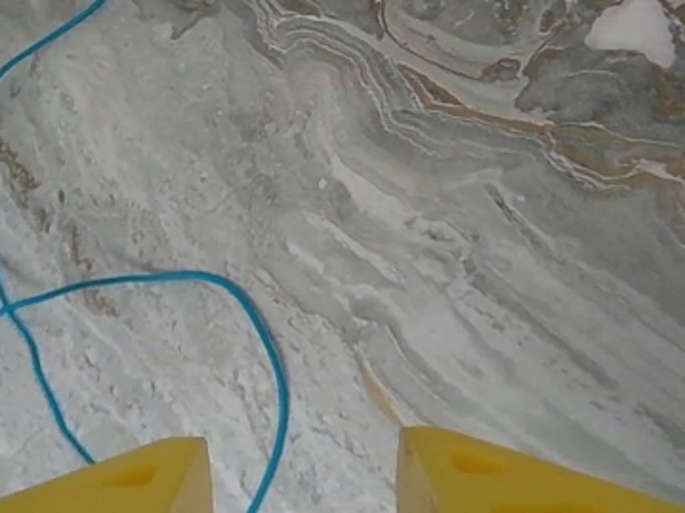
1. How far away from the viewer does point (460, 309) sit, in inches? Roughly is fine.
Looks like 7 inches.
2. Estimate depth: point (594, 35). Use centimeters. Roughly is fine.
I'd estimate 19 centimeters.
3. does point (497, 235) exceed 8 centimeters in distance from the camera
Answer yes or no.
yes
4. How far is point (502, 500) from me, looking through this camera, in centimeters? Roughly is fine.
I'd say 8 centimeters.
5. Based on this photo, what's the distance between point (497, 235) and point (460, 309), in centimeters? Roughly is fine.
Straight line: 2 centimeters.
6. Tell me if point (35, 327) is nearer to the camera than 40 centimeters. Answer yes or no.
yes
